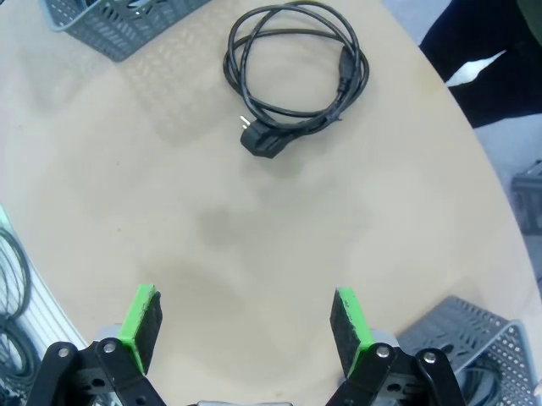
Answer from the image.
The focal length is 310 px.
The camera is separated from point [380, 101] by 330 mm.
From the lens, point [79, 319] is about 352 mm away.
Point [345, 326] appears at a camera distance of 116 mm.
